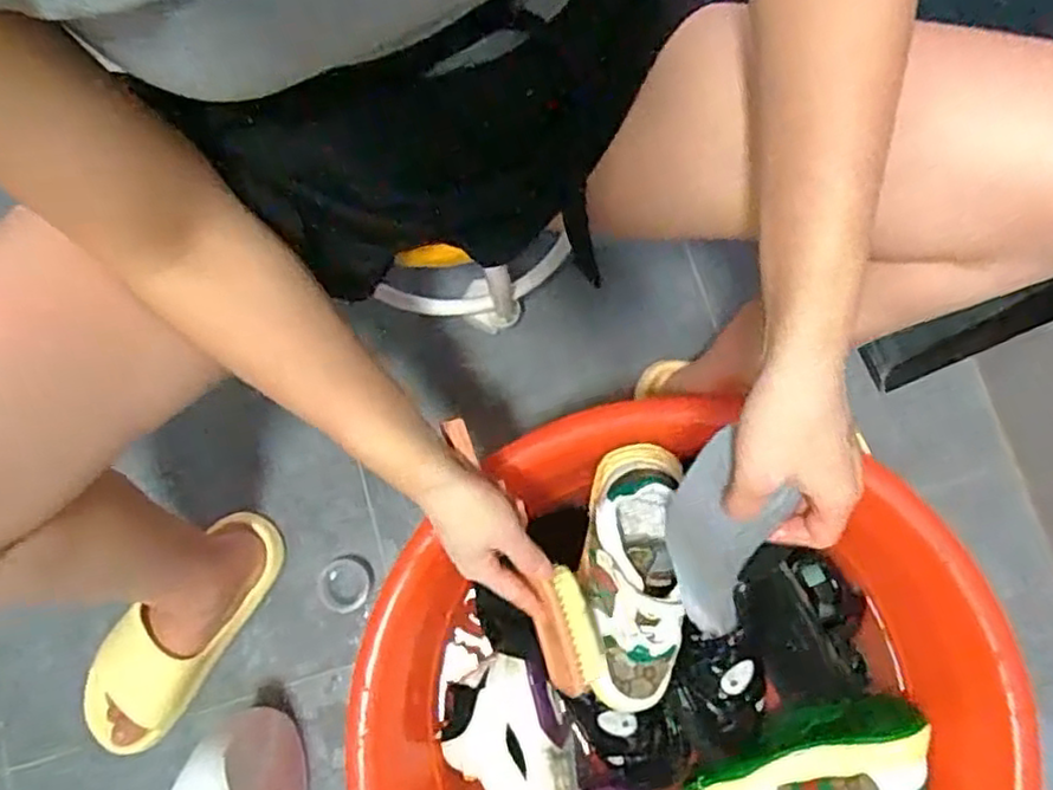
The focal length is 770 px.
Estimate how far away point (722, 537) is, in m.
0.480
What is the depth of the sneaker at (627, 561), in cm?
62.9
